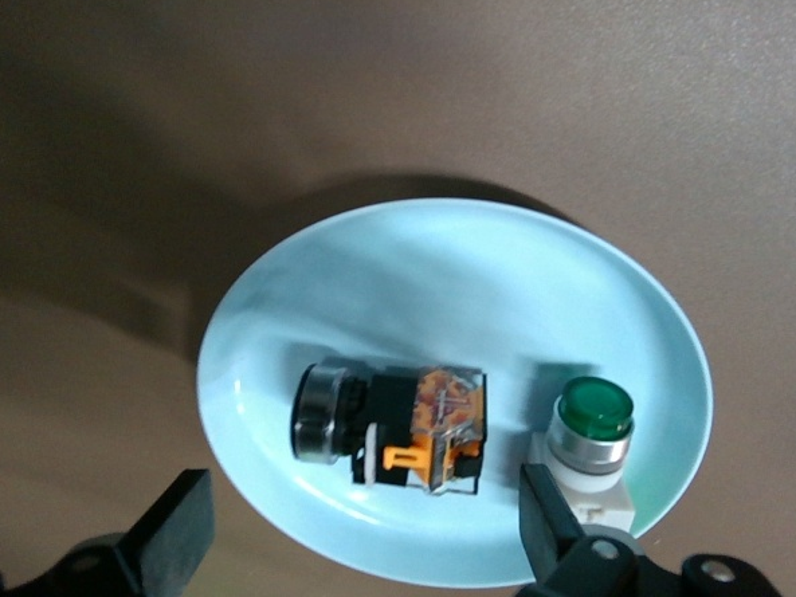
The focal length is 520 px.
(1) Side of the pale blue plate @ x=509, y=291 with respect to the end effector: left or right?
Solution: Right
